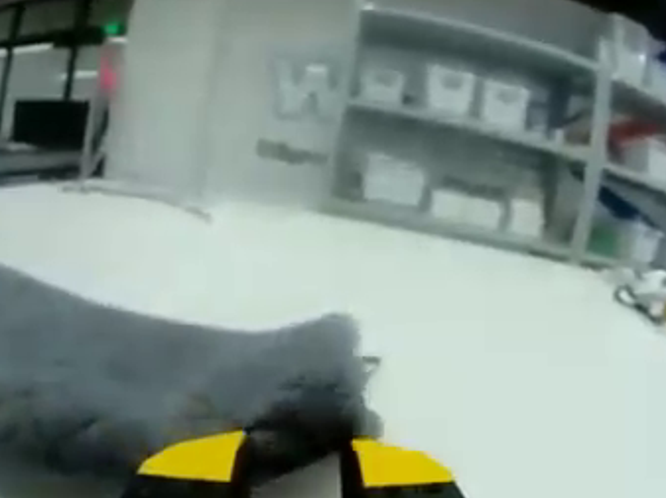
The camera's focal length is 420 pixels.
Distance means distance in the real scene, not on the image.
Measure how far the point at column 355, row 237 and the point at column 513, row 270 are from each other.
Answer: ~0.37 m
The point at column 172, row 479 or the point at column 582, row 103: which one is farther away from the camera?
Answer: the point at column 582, row 103
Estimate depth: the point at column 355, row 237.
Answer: ~0.91 m
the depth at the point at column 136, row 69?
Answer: ~2.57 m
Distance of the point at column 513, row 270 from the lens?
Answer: ~0.88 m
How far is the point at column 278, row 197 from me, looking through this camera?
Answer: ~2.88 m
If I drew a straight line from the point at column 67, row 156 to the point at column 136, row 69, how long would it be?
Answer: ~0.80 m
